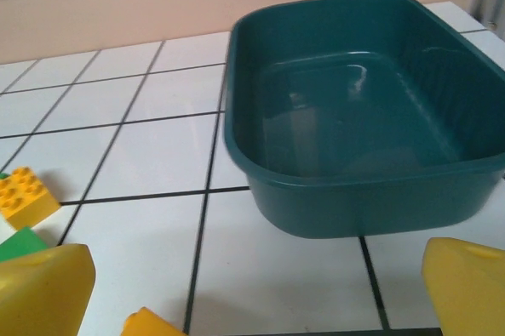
Moving the yellow brick at column 20, row 196 only sideways to close the gap with the small yellow-orange plastic brick at column 141, row 323, does it go right or left?
Options: right | left
right
After turning this image 90 degrees to the right, is the dark teal plastic tub at column 372, row 123 in the bottom or top half?
Options: top | bottom
bottom
Which way does the green brick at column 24, row 242 slide in the picture if it's pulled away from the small yellow-orange plastic brick at column 141, row 323, right or left?
Options: right | left
left
Which answer, left or right, is the true side of the gripper where the green brick at column 24, row 242 sits in the camera view?
Options: left | right
left
Suppose the picture is drawn on a screen starting at its bottom row. Which shows up first, the small yellow-orange plastic brick at column 141, row 323 or the green brick at column 24, row 242?
Options: the green brick | the small yellow-orange plastic brick
the small yellow-orange plastic brick
